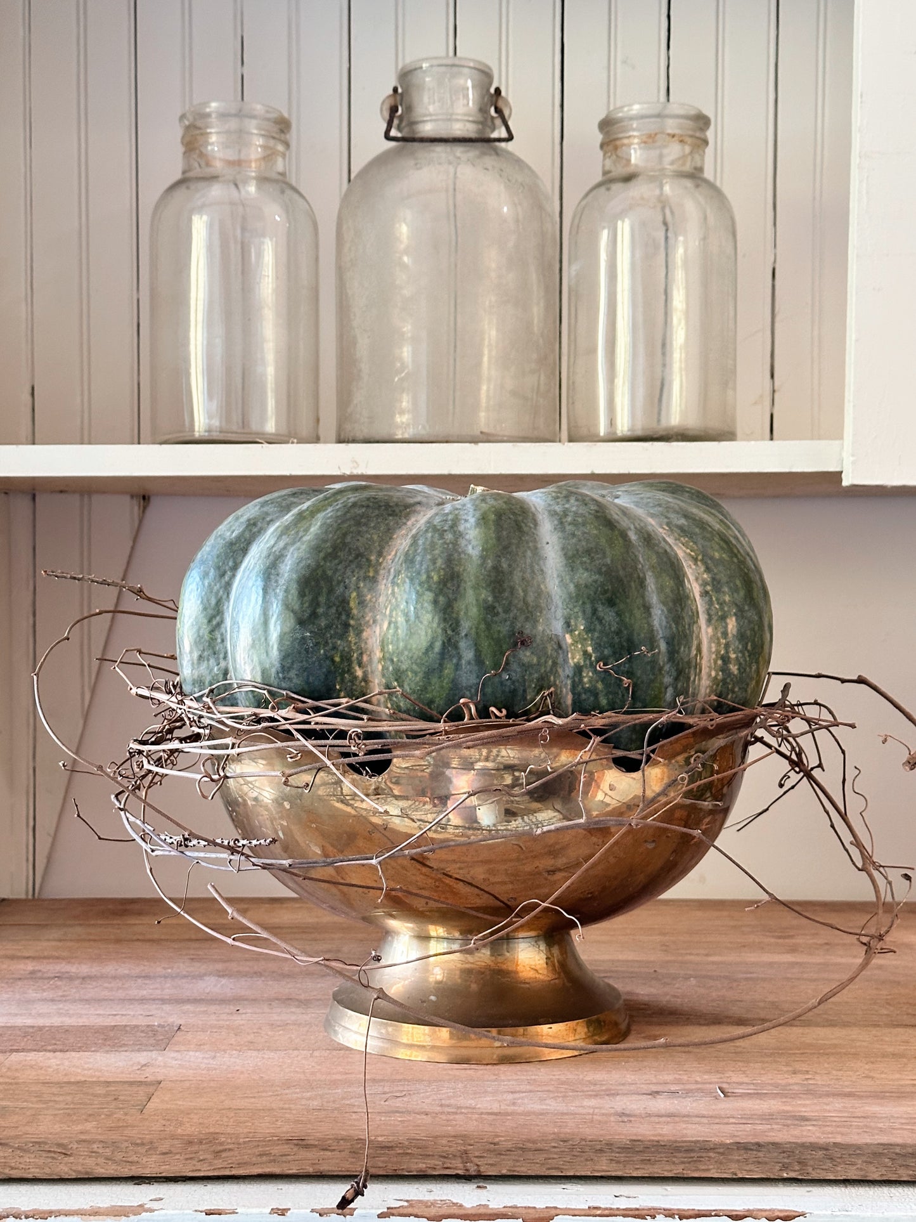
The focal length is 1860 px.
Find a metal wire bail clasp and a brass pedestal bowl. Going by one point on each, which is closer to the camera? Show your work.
Metal wire bail clasp: pixel (495, 111), depth ≈ 125.9 cm
Brass pedestal bowl: pixel (485, 872), depth ≈ 93.5 cm
Comparison: 93.5 < 125.9
Closer: brass pedestal bowl
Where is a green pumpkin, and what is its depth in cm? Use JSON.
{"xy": [482, 599], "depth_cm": 91.8}
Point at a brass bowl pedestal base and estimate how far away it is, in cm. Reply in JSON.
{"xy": [479, 999], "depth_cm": 97.8}
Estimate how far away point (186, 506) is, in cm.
138.9
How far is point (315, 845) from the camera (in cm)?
95.9
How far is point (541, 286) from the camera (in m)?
1.266
